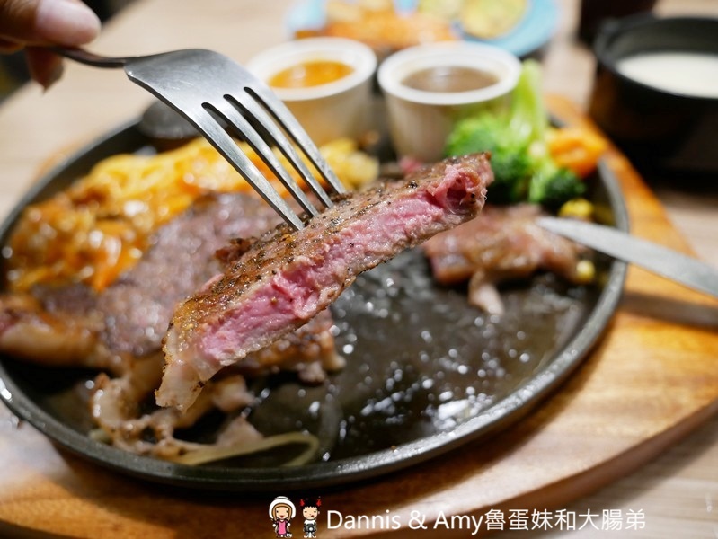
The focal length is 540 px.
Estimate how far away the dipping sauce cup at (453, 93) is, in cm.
26.7
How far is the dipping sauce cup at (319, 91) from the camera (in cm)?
28.3
